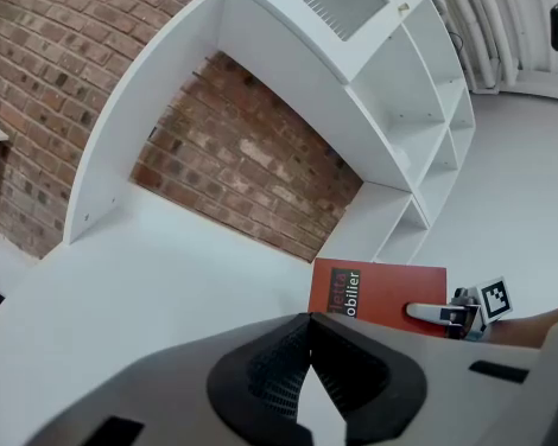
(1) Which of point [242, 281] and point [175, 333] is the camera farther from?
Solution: Point [242, 281]
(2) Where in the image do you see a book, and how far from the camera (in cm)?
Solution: [372, 293], 27.1 centimeters
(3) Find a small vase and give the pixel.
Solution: Not in view
